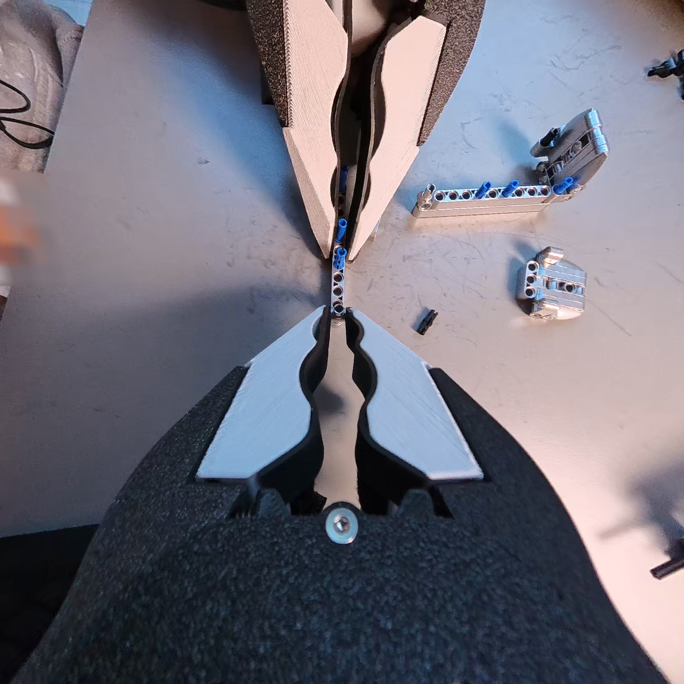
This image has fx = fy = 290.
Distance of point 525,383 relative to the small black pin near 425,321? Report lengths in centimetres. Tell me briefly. It comes to 7.0 cm.
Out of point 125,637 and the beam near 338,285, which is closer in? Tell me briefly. It looks like point 125,637 is nearer.
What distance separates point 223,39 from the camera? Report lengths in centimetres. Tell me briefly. Looks like 19.0 cm.
